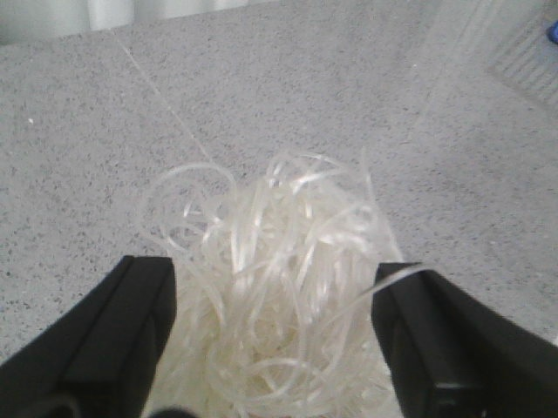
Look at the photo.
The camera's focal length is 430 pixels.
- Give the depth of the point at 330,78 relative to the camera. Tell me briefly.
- Close to 16.5 in.
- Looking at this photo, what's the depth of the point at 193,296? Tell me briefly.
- Looks like 8.3 in.
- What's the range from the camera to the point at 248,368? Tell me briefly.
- 7.6 in, roughly.
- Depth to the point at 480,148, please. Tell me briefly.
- Depth: 15.3 in.
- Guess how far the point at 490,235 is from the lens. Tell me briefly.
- 12.6 in, roughly.
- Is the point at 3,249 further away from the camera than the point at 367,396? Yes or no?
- Yes
